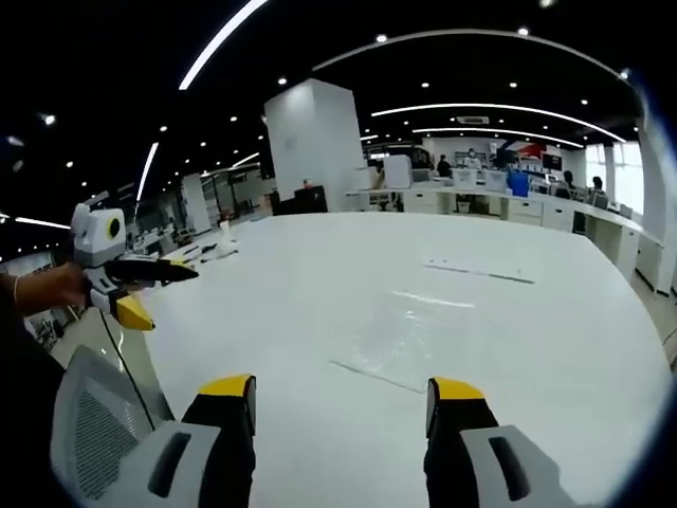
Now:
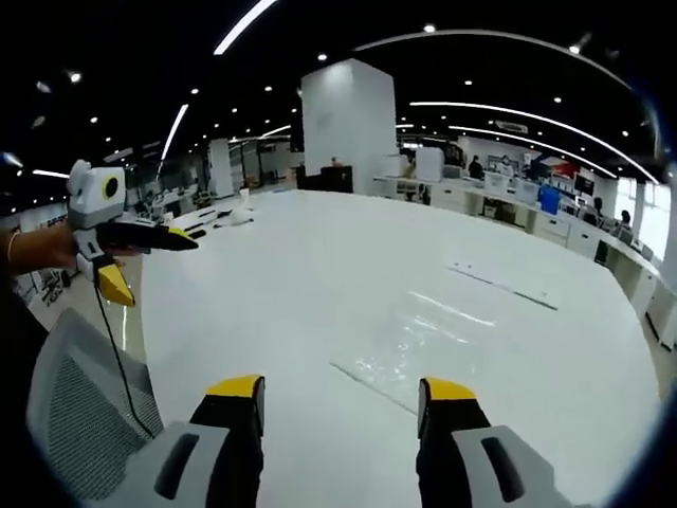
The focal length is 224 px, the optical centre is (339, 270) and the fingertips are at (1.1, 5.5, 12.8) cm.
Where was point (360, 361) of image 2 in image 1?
[357, 356]
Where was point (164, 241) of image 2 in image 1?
[168, 273]
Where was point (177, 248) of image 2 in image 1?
[180, 278]
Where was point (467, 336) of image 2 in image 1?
[451, 321]
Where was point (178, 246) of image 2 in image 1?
[180, 276]
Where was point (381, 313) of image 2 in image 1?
[368, 314]
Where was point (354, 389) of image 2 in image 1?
[353, 380]
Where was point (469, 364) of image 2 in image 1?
[456, 344]
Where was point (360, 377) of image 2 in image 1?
[358, 368]
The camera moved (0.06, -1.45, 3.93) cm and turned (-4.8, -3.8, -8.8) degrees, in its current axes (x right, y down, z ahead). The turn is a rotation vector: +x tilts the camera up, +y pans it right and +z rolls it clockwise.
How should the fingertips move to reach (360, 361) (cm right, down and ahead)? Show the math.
Match in image 1: (357, 356)
Lens distortion: small
Corrected for the turn = (357, 356) rotated by (4.8, 3.8, 8.8) degrees = (360, 338)
Disparity in y = 338 - 361 = -23 px
Pixels from centre = 338 - 270 = 68 px
Depth = (focal length * move down - pixels from centre * move ahead) / disparity = (224 * (-1.45) - 68 * 3.93) / (-23) = (-324.8 - 267.24) / (-23) = -592.04 / (-23) = 25.7 cm
Right of the camera ~ 2.6 cm
Down from the camera ~ 11.2 cm
Offset = (right, down, depth) - fingertips = (2.6, 11.2, 25.7) - (1.1, 5.5, 12.8) = (1.5, 5.7, 12.9) cm
Between the fingers? no
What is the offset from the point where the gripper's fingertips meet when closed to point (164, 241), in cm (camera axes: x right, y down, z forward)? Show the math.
Match in image 1: (168, 273)
Lens distortion: large, but it has little effect on this depth
Corrected for the turn = (168, 273) rotated by (4.8, 3.8, 8.8) degrees = (192, 230)
Disparity in x = 192 - 164 = 28 px
Pixels from centre = 192 - 339 = -147 px
Depth = (focal length * move right - pixels from centre * move ahead) / disparity = (224 * 0.06 - (-147) * 3.93) / 28 = (13.44 - (-577.71)) / 28 = 591.15 / 28 = 21.1 cm
Right of the camera ~ -21.5 cm
Down from the camera ~ -3.5 cm
Offset = (right, down, depth) - fingertips = (-21.5, -3.5, 21.1) - (1.1, 5.5, 12.8) = (-22.6, -9.0, 8.3) cm
Between the fingers? no
